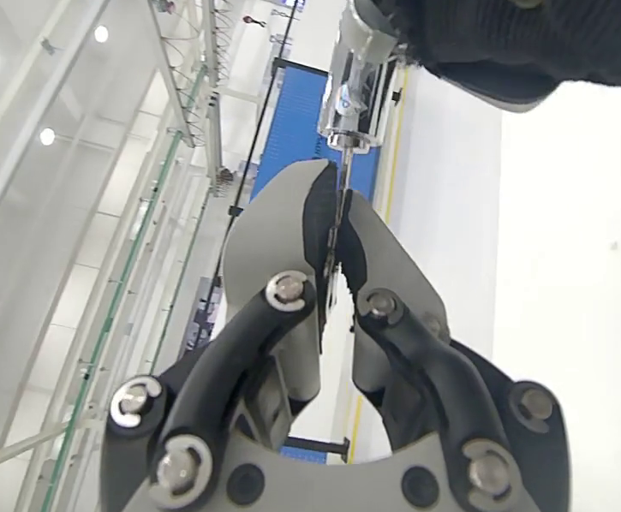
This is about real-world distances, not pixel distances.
How much is the distance from point x=450, y=249 to point x=241, y=92?
4.48m
If I'm looking through this camera, how far away is point x=112, y=265?
5.61m.
Measured from the camera, is point x=504, y=253 farther than point x=320, y=93? Reply YES or NO.
NO
Depth reading at point x=450, y=249?
Estimated at 2.00m.
Compute the norm of the vector from point x=161, y=110 to point x=504, y=253.
They're about 6.10m apart.
How far away does point x=558, y=330 sit from the point where this was shot?
The camera is 0.40m from point x=558, y=330.
Does point x=241, y=92 sit beyond the 3.3m mark from the camera? Reply YES or NO.
YES
